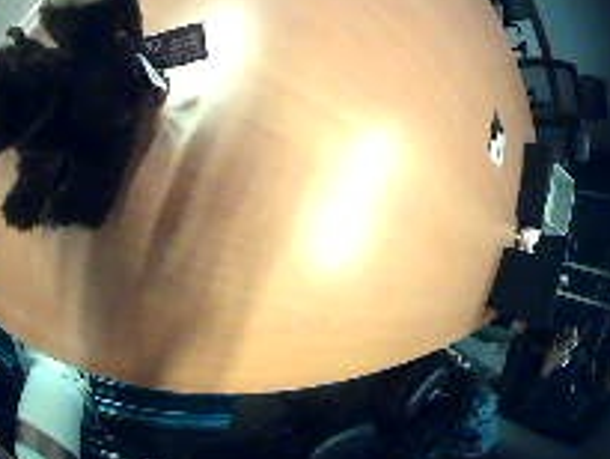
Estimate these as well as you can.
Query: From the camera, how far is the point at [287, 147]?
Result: around 0.225 metres
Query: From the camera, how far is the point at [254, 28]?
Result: around 0.172 metres
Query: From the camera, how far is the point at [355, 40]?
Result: around 0.225 metres
